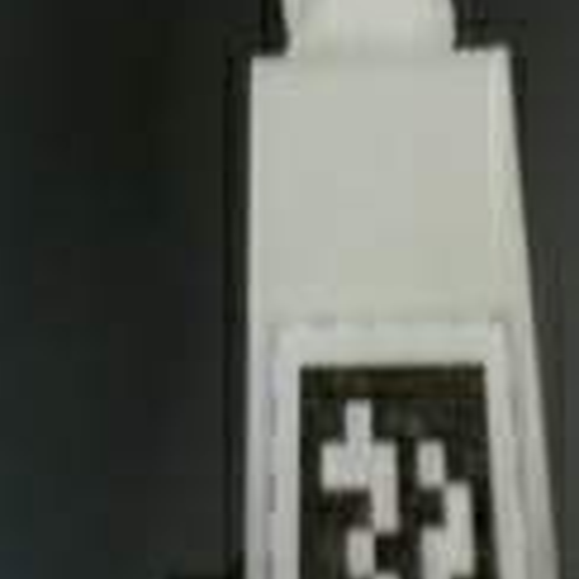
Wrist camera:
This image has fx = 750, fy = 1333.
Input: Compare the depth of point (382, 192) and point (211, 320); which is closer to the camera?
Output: point (382, 192)
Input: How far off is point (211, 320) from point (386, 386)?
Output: around 0.084 meters
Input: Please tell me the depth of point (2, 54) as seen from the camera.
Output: around 0.152 meters
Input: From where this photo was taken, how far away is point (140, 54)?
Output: around 0.157 meters
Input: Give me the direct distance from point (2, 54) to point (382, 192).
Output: around 0.099 meters
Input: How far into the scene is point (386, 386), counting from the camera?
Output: around 0.078 meters
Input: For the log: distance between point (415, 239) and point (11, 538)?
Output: around 0.101 meters
